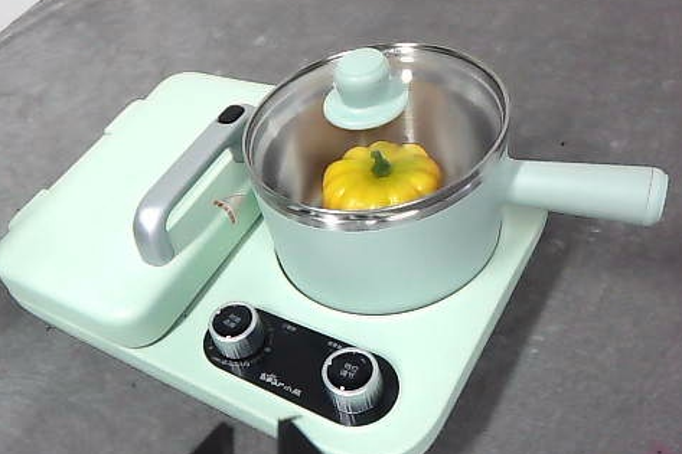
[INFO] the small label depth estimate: 46.4 centimeters
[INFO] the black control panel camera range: 39.8 centimeters
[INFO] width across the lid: 10.1 centimeters
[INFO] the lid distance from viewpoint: 36.8 centimeters
